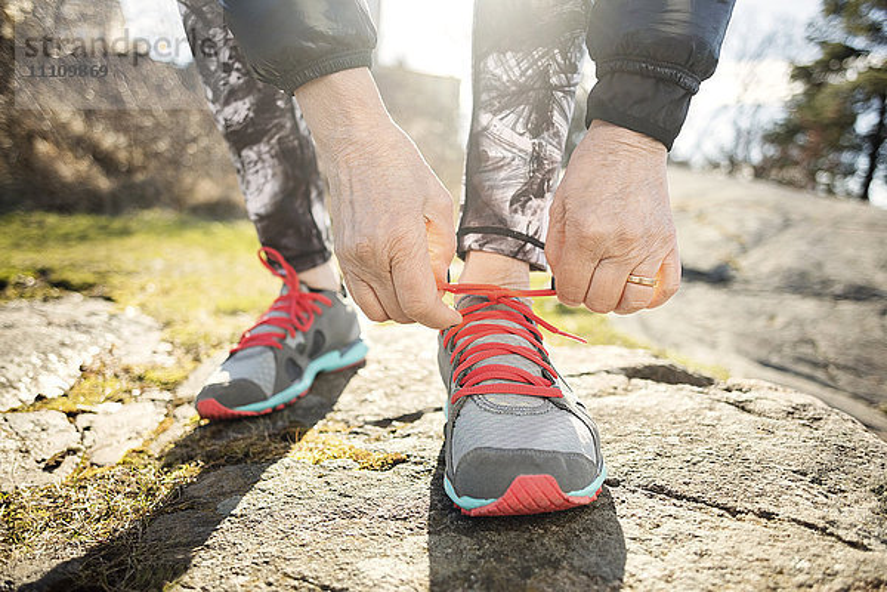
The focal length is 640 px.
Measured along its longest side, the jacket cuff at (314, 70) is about 3 in.
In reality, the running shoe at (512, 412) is 4 in wide.
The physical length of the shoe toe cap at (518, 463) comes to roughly 4 in.
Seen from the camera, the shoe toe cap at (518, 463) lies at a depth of 17 in.
